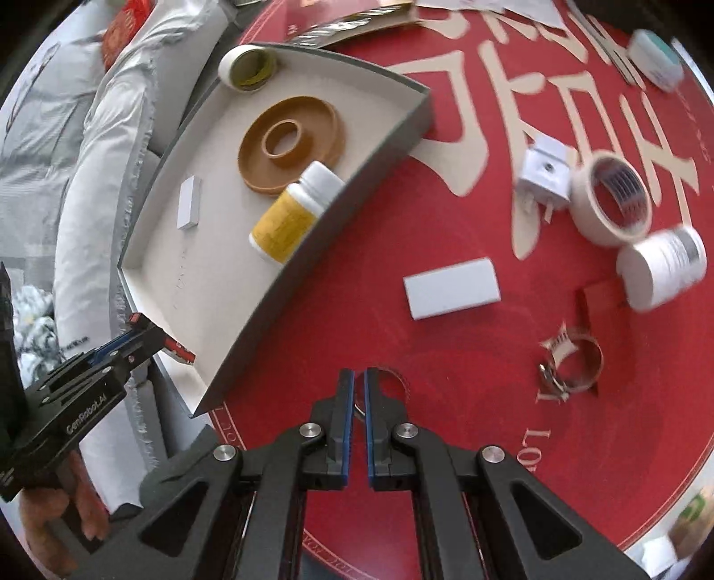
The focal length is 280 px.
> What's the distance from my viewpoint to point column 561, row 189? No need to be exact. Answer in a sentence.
That's 110 mm.
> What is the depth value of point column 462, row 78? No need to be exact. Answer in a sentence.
That's 138 mm.
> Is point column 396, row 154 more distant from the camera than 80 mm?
Yes.
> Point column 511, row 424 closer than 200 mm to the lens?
Yes.
